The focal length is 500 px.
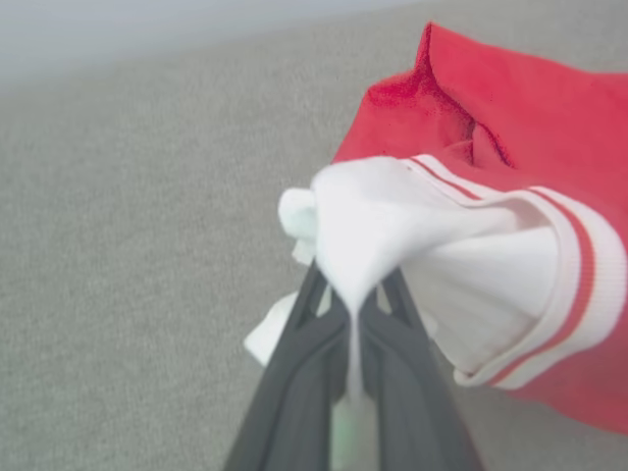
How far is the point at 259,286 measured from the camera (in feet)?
0.910

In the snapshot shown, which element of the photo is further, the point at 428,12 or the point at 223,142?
the point at 428,12

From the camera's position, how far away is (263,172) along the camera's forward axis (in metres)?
0.321

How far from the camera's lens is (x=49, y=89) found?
15.80 inches

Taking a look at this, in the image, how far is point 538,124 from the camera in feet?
0.998

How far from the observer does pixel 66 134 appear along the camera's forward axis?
365 mm

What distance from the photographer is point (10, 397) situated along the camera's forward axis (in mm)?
260

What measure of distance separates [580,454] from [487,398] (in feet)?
0.160

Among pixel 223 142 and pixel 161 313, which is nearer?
pixel 161 313

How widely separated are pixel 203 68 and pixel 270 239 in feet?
0.594

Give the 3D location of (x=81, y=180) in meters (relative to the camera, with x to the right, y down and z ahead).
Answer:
(-0.148, -0.035, 0.333)

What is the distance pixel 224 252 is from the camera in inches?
11.48

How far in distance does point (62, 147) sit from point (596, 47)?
0.403m

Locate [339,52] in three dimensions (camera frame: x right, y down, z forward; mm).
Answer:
(20, -146, 393)

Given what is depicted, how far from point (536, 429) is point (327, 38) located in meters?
0.327

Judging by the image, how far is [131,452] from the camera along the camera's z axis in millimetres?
240

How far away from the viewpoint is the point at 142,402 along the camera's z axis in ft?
0.825

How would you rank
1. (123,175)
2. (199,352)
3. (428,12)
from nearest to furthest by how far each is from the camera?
(199,352) → (123,175) → (428,12)

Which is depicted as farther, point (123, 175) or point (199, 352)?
point (123, 175)

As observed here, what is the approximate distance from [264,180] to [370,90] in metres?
0.104

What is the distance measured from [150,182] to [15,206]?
8.2 centimetres

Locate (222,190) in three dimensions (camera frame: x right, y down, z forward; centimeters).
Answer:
(-5.7, -2.8, 31.7)

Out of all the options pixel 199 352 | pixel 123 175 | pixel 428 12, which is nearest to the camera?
pixel 199 352
